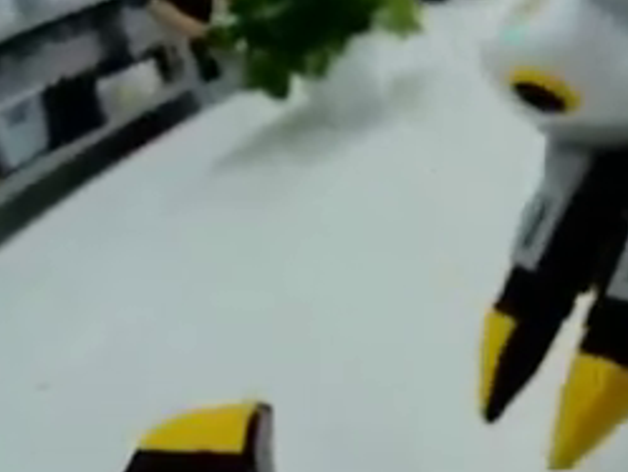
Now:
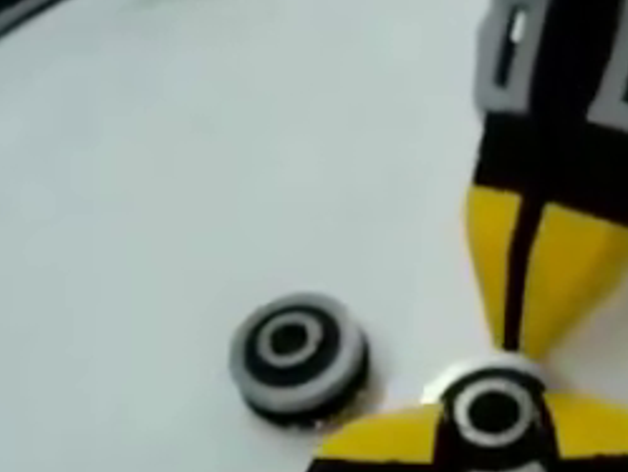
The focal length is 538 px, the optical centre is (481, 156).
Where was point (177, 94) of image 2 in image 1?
[289, 295]
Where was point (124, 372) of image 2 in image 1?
out of view
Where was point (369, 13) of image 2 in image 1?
[445, 205]
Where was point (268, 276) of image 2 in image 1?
out of view
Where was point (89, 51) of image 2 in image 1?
[181, 230]
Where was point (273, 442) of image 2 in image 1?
out of view
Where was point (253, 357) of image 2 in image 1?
out of view
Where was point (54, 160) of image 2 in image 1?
[184, 356]
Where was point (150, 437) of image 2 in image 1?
out of view
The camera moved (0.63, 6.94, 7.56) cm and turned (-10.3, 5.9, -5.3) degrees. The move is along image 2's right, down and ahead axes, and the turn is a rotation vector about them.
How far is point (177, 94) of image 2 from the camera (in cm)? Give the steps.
Match in image 1: (289, 295)
Lens distortion: too large to triangulate
Estimated depth ≈ 34.3 cm
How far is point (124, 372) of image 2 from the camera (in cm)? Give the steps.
Match in image 1: out of view, so can't triangulate
Estimated depth ≈ 15.3 cm
